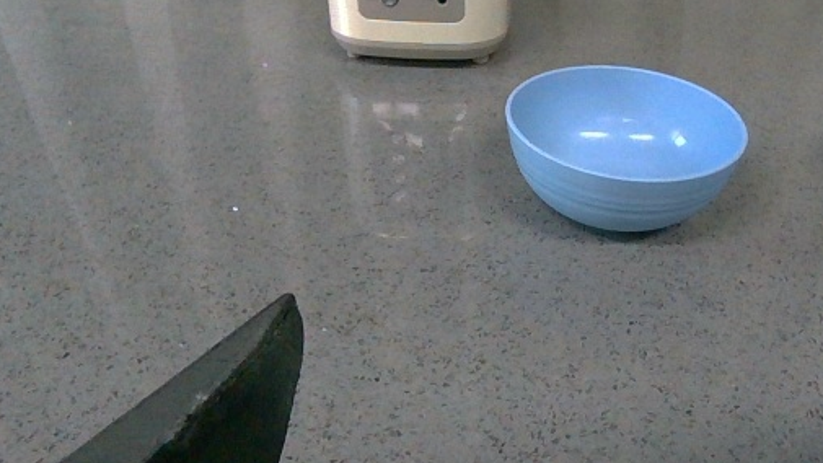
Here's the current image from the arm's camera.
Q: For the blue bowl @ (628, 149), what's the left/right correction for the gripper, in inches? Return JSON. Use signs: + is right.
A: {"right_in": 2.8}
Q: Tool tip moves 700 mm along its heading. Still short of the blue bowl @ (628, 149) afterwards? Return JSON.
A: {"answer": false}
